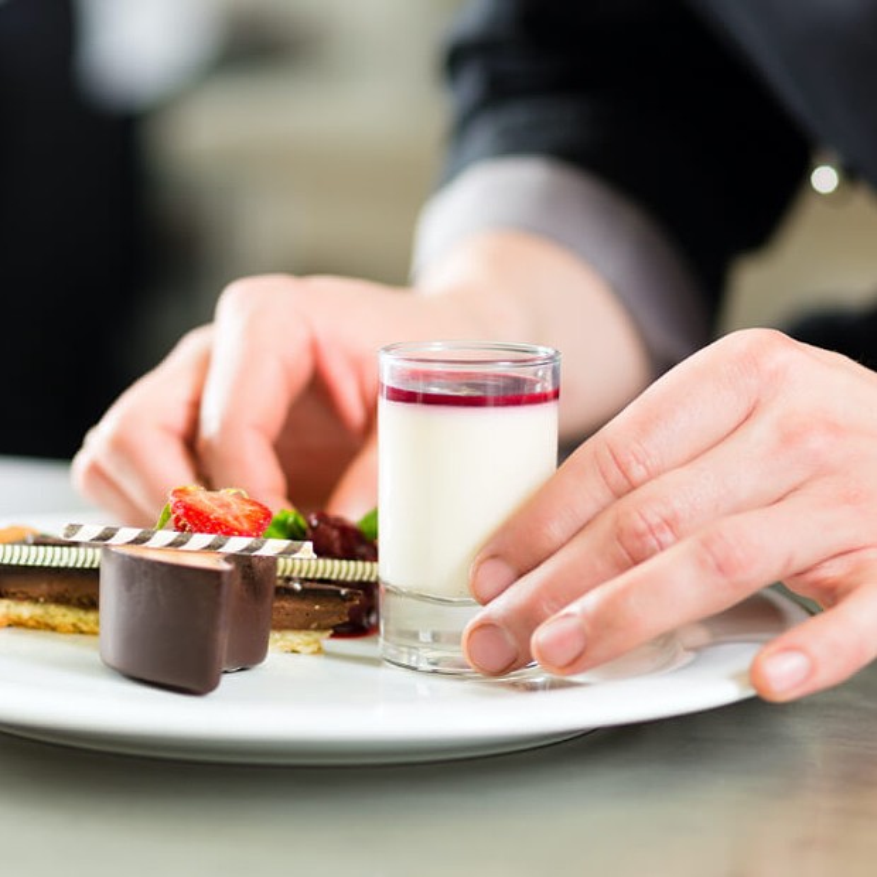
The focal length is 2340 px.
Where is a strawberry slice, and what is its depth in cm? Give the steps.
Pixel: (217, 512)
Endpoints: (169, 505), (270, 519)
Size in the image = √((270 - 169)² + (519 - 505)²) = 102 px
Actual size ≈ 2.2 cm
Depth = focal length × actual size / size in the image = 2340 × 2.2 / 102 = 50.5 cm
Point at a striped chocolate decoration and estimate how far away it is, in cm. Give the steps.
Pixel: (181, 541)
Endpoints: (65, 532), (311, 552)
Size in the image = √((311 - 65)² + (552 - 532)²) = 247 px
Actual size ≈ 5.0 cm
Depth = focal length × actual size / size in the image = 2340 × 5.0 / 247 = 47.4 cm
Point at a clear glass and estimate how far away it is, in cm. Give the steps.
Pixel: (454, 480)
Endpoints: (406, 666), (488, 344)
Size in the image = √((488 - 406)² + (666 - 344)²) = 332 px
Actual size ≈ 6.8 cm
Depth = focal length × actual size / size in the image = 2340 × 6.8 / 332 = 47.9 cm
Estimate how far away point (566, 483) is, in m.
0.470
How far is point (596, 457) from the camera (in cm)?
46.9
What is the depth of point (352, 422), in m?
0.614
